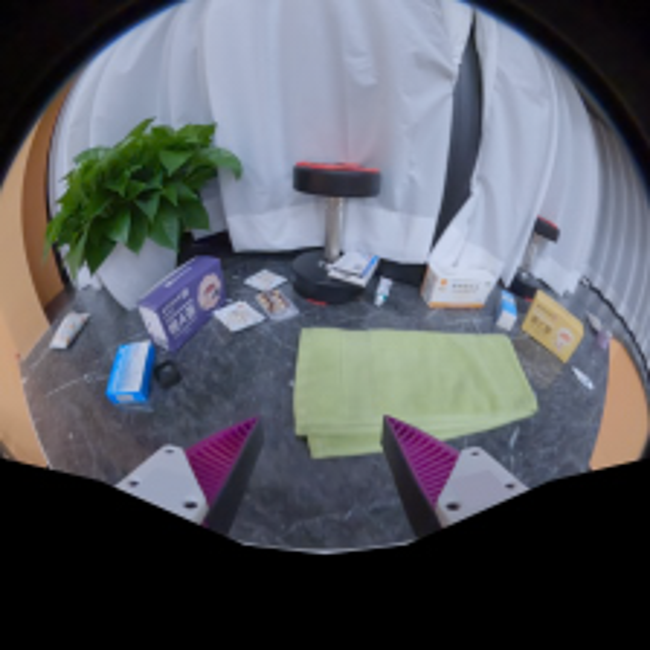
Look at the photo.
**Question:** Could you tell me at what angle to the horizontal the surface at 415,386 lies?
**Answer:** roughly 2°

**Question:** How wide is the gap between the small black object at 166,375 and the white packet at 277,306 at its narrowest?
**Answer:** roughly 19.9 centimeters

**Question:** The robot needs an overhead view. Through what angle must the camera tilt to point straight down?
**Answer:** roughly 50°

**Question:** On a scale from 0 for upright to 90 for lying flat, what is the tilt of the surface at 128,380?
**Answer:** roughly 89°

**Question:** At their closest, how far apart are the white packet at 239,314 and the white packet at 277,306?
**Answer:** roughly 1.9 centimeters

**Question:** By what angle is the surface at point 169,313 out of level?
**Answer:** roughly 87°

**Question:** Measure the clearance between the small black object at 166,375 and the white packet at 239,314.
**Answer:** roughly 12.4 centimeters

